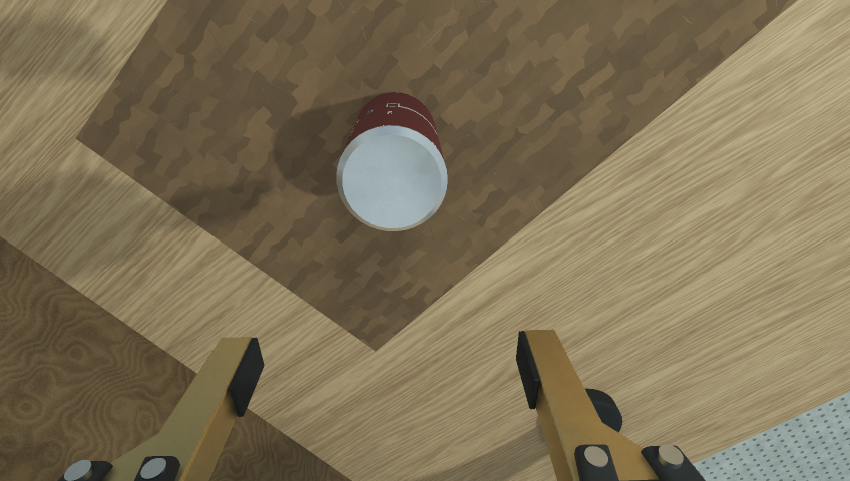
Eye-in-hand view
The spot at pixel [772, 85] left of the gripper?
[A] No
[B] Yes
[A] No
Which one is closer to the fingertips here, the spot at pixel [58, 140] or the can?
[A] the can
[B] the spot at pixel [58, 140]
[A] the can
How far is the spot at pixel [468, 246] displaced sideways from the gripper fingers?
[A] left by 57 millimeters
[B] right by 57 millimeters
[B] right by 57 millimeters
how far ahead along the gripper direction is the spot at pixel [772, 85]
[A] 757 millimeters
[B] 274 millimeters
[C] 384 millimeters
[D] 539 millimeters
[B] 274 millimeters
